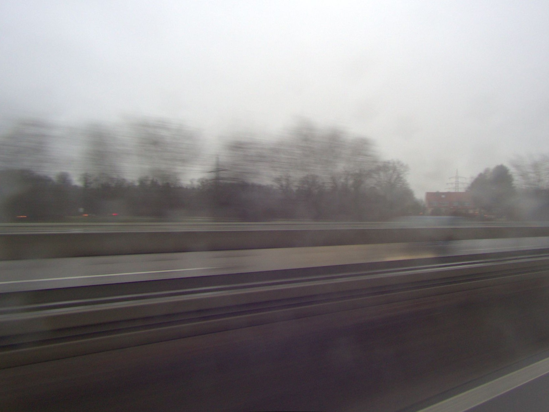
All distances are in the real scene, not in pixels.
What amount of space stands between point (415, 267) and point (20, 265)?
4.16 metres

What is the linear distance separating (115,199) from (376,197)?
64.4ft

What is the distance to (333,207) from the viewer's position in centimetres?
2595

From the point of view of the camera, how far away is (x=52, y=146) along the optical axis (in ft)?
57.2

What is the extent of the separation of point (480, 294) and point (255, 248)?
15.4 ft

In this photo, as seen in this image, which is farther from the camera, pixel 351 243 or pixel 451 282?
pixel 451 282

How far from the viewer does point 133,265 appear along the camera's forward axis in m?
2.76

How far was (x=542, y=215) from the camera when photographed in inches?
1545

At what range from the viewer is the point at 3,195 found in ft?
57.4

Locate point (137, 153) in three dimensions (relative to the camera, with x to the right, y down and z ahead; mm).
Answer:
(-8525, -3174, 21527)

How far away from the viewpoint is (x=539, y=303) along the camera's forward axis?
505 centimetres

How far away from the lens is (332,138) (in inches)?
984

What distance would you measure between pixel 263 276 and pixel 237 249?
893 mm

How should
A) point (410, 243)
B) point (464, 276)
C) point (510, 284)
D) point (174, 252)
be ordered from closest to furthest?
point (174, 252) → point (410, 243) → point (464, 276) → point (510, 284)

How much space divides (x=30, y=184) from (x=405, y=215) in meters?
27.1

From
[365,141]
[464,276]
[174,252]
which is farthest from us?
[365,141]

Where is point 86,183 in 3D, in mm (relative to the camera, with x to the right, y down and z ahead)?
(-10992, -1295, 20330)

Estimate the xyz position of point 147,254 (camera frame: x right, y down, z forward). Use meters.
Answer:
(-1.04, 0.38, 2.81)

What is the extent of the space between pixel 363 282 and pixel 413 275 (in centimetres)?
80

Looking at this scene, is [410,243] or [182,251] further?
[410,243]

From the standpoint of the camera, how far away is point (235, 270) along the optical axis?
143 inches

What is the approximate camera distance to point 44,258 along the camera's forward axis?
8.04ft

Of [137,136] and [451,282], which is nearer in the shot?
[451,282]
